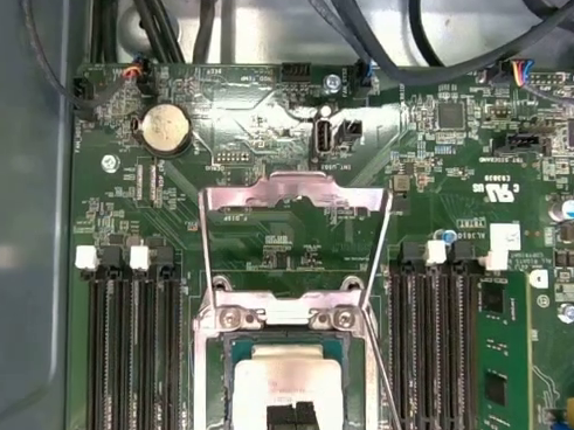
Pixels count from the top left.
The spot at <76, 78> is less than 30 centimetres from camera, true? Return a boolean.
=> true
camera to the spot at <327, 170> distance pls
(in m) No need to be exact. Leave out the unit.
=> 0.20
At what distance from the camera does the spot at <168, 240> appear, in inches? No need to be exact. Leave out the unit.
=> 8
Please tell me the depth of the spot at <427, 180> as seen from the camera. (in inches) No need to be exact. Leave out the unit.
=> 8
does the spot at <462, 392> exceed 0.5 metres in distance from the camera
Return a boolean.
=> false
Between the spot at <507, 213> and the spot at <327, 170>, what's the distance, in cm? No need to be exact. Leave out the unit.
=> 8
